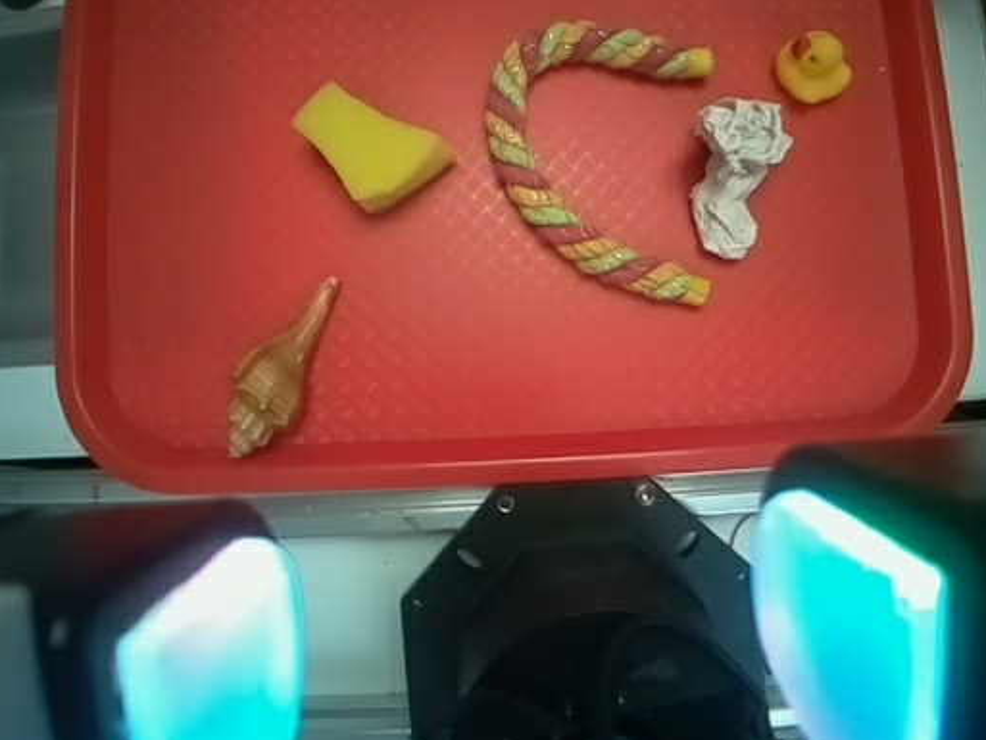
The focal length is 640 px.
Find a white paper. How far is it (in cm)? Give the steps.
Pixel: (737, 175)
Edge pixels: (733, 260), (747, 100)
Span in the image = sqrt((747 - 733)^2 + (260 - 100)^2) = 161 px
True span ≈ 7.0 cm
Depth = focal length * true span / span in the image = 640 * 7.0 / 161 = 27.8 cm
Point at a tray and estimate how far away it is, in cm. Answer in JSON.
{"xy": [83, 229], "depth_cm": 28.1}
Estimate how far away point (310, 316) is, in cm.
28.1
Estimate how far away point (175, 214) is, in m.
0.29
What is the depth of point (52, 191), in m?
0.29
